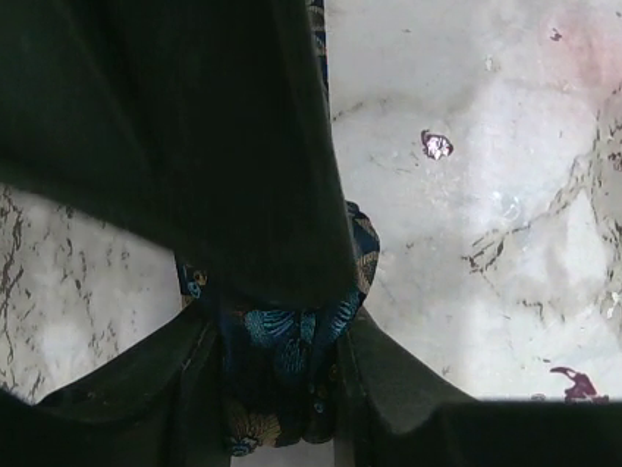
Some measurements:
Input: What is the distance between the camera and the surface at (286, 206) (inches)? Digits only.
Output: 3.3
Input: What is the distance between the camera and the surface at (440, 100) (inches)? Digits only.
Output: 6.4
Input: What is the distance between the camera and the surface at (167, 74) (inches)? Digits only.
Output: 2.8
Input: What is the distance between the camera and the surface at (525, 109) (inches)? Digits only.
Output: 6.5
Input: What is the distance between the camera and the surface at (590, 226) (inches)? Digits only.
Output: 6.5
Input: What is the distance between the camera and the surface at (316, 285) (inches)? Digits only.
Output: 3.6
